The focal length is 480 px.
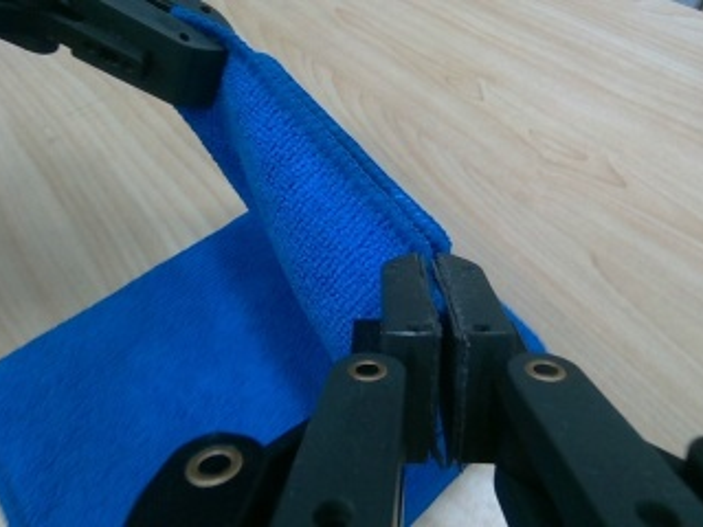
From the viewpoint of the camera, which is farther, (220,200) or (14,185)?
(14,185)

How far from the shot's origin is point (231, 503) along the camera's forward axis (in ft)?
0.165

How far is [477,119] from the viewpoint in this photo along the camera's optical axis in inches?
10.78

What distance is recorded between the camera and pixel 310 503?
47mm

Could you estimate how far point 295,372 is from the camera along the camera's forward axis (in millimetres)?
192

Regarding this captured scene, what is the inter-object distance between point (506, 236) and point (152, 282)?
0.545 feet

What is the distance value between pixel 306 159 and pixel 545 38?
27.6 centimetres

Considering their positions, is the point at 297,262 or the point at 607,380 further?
the point at 607,380

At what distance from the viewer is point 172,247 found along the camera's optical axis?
240mm

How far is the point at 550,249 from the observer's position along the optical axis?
21.5 centimetres

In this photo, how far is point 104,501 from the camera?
0.560ft

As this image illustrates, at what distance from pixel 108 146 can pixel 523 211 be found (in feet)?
0.792

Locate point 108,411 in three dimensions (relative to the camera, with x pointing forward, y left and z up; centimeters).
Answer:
(19.0, 9.3, -5.7)

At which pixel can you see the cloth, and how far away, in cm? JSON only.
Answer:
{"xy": [304, 198], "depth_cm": 12.2}

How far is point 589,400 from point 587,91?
0.277 m

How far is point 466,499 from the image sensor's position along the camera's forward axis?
0.158m

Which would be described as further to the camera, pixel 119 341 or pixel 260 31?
pixel 260 31

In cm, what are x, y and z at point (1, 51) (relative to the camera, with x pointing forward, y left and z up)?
(37.3, 26.0, 15.8)
